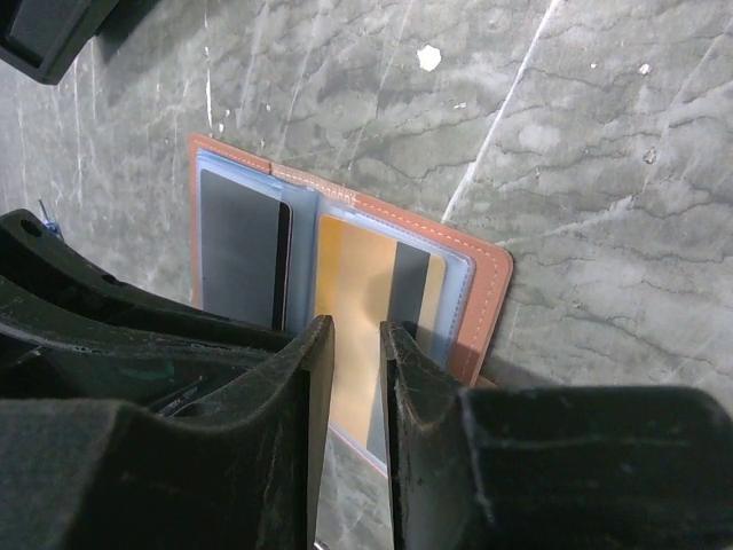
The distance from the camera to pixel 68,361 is 134 millimeters.
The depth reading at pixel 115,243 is 319 millimeters.
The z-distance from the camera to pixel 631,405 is 33 millimeters.
